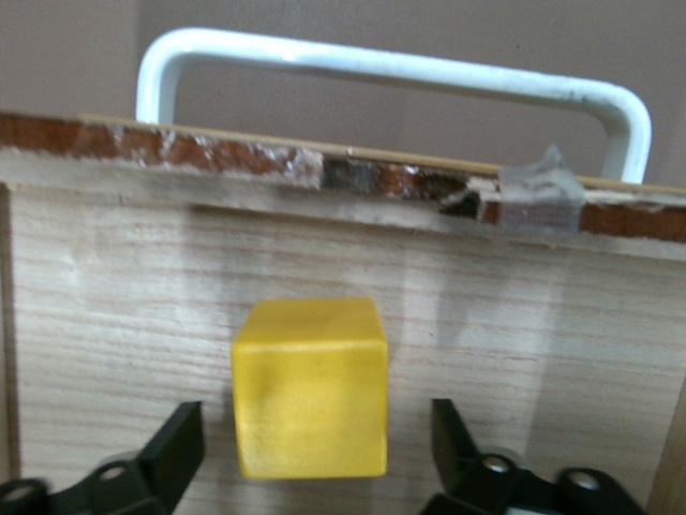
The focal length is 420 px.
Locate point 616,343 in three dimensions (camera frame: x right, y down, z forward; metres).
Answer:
(0.121, 0.038, 0.183)

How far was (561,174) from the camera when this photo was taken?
0.103 meters

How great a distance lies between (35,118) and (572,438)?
0.235 metres

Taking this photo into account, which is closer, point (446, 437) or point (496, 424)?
point (446, 437)

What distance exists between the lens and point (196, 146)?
9.6 centimetres

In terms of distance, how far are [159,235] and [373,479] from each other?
0.485 ft

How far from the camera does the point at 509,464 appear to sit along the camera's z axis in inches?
4.13

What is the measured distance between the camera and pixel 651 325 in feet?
0.595

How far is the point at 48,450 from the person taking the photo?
18.8 centimetres

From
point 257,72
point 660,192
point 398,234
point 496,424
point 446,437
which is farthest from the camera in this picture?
point 257,72

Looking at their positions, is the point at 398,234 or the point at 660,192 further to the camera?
the point at 398,234

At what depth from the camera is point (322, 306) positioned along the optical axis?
16.3 centimetres

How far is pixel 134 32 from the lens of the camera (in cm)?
25.3

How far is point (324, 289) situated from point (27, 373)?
13.6cm

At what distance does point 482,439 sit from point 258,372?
0.397ft

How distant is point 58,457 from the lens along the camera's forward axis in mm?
189

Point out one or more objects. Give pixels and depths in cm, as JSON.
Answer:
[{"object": "drawer floor", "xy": [536, 323], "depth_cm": 18.0}, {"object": "handle", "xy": [397, 67], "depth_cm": 12.6}, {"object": "yellow block", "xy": [312, 387], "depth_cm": 13.2}]

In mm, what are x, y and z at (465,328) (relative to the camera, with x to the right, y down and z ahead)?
(52, 30, 180)
